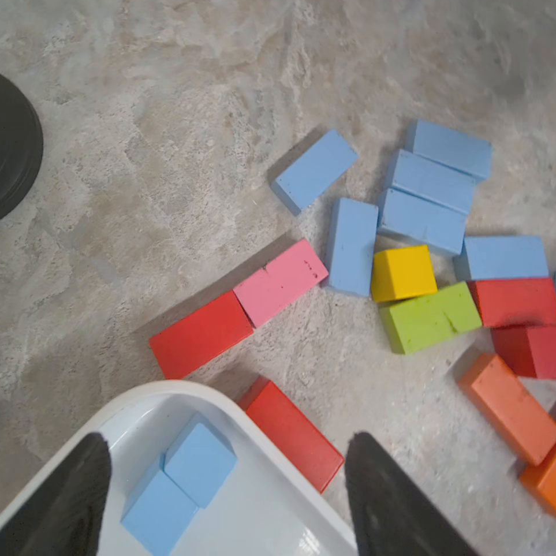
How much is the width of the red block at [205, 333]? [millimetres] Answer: around 28 mm
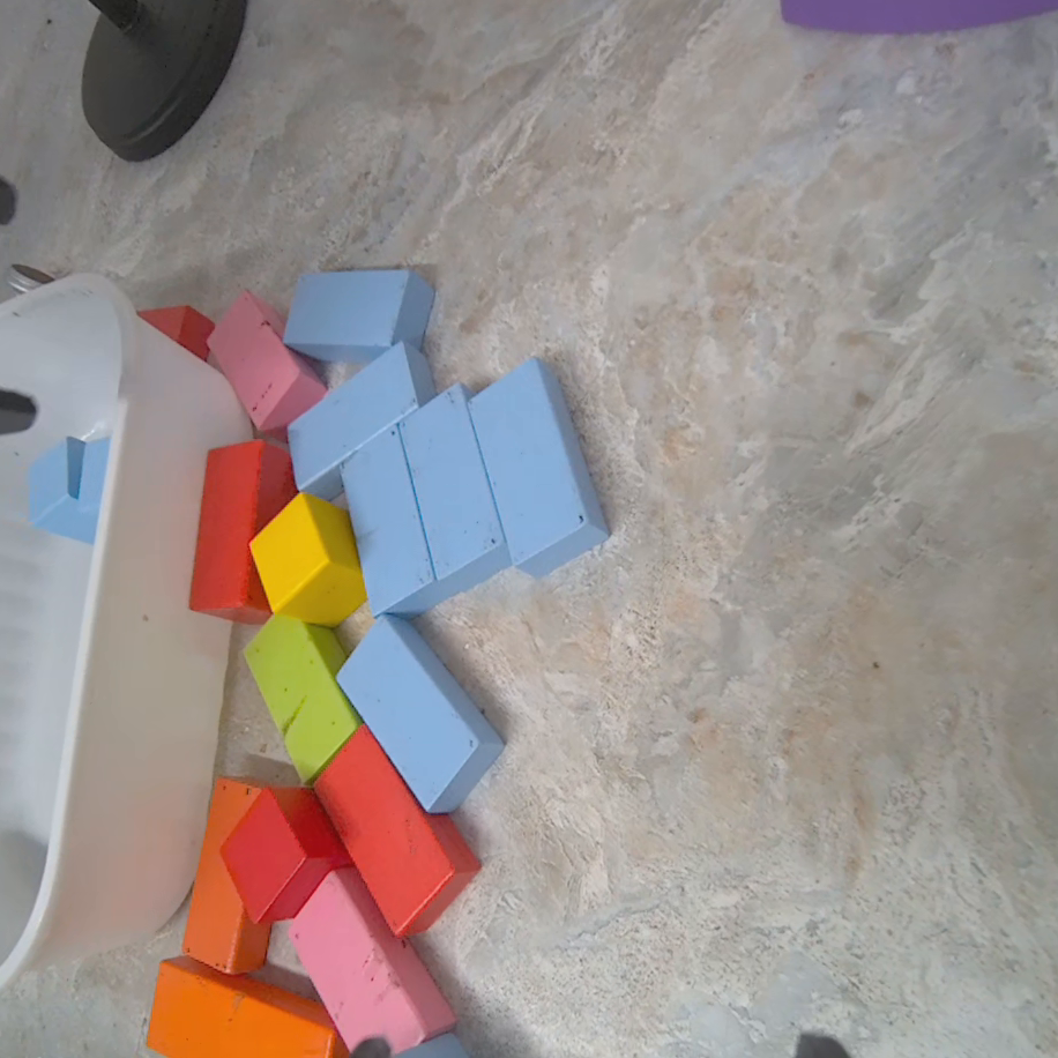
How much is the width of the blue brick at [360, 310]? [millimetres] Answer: around 34 mm
